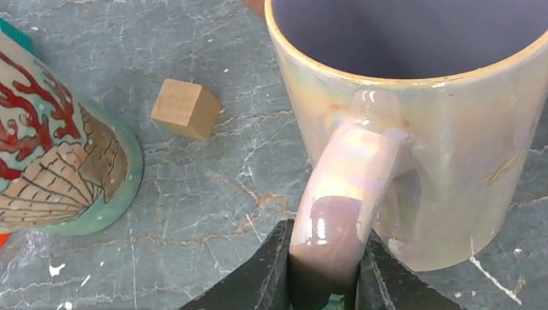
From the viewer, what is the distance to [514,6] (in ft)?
0.452

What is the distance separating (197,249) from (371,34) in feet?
0.495

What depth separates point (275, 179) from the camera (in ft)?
0.829

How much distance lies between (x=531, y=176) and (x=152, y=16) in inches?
10.09

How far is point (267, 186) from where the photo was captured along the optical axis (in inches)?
9.96

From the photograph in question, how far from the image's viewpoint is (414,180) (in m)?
0.135

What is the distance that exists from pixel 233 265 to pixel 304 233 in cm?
13.9

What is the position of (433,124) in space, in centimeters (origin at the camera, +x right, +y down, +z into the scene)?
(4.2, -0.8, 11.6)

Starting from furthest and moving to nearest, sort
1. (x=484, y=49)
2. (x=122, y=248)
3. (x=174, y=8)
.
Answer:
1. (x=174, y=8)
2. (x=122, y=248)
3. (x=484, y=49)

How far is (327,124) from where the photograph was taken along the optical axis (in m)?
0.132

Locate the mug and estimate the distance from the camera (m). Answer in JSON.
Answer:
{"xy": [434, 135], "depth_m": 0.119}

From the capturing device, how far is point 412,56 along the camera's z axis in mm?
174

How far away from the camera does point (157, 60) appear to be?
1.008 ft

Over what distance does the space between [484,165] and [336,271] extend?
0.188ft

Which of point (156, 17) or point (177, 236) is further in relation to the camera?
point (156, 17)

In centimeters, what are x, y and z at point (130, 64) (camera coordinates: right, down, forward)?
(-9.2, -5.8, 31.3)

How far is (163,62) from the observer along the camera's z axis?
1.001ft

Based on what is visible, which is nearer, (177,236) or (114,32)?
(177,236)
